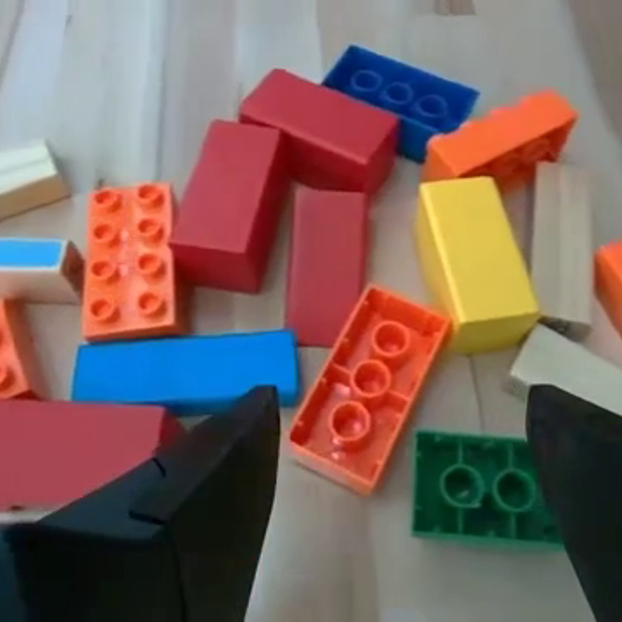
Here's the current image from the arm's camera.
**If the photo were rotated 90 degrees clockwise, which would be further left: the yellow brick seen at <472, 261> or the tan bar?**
the tan bar

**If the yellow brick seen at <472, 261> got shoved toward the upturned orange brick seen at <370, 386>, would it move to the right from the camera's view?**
no

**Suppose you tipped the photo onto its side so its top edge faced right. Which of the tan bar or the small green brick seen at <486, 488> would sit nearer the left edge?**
the small green brick

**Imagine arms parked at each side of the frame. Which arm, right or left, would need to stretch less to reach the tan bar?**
right

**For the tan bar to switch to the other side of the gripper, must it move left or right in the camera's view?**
left

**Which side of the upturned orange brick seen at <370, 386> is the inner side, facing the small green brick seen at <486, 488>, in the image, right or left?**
right

